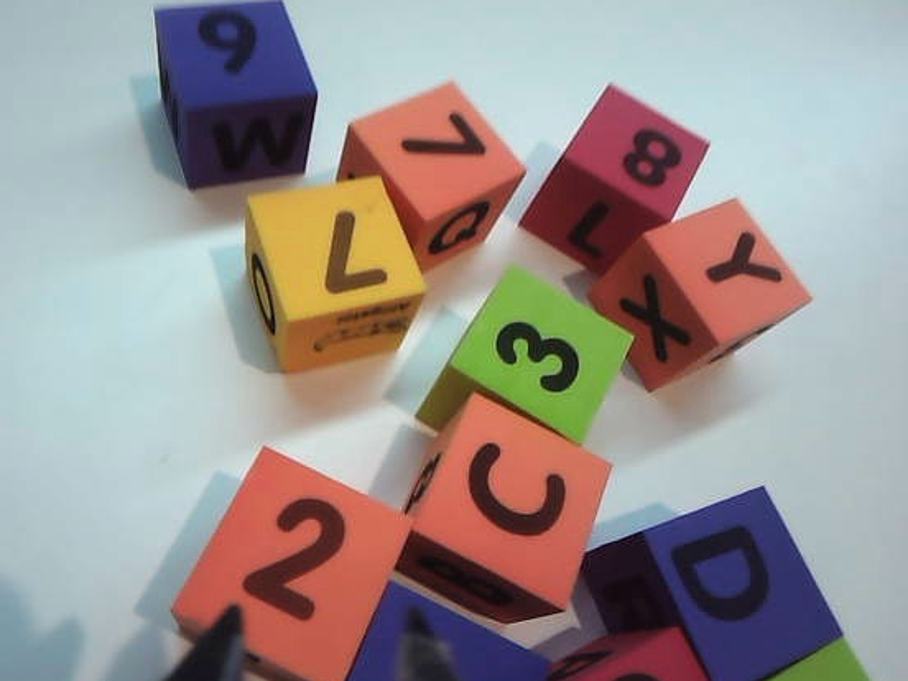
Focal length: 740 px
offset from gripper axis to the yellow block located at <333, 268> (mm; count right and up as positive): -13, -22
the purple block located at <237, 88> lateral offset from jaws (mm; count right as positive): -51
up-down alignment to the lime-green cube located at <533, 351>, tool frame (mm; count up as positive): -47
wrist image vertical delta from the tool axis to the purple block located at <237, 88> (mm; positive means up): +26
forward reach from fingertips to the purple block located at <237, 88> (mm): 221
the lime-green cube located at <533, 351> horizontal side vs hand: right
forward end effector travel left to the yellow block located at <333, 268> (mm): 166
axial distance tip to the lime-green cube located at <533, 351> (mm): 155
